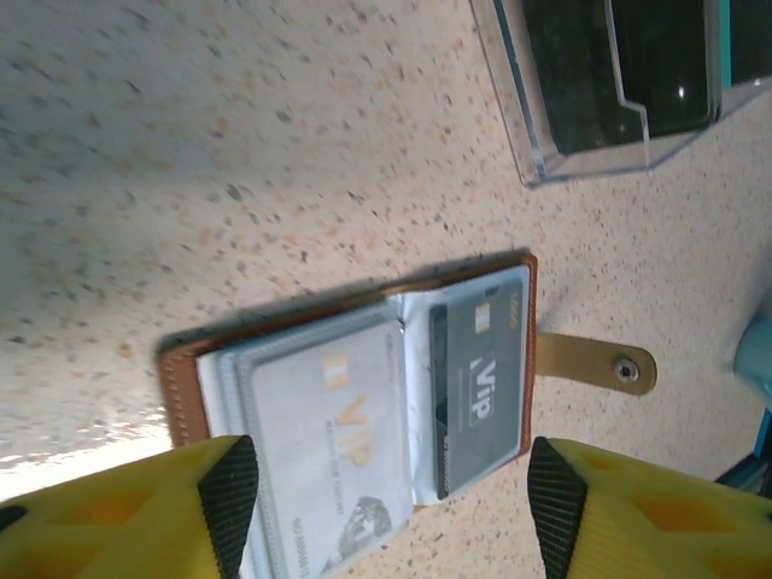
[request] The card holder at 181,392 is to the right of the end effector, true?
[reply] Nope.
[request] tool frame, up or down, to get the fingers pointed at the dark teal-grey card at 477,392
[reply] down
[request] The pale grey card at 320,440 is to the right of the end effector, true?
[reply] Nope.
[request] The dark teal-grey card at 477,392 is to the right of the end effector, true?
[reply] Yep.
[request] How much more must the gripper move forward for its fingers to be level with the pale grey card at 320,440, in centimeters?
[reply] 4.6
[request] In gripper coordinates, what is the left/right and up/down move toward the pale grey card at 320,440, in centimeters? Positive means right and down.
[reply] [-2.4, 4.1]
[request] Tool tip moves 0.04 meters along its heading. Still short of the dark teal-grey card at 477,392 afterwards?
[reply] Yep.
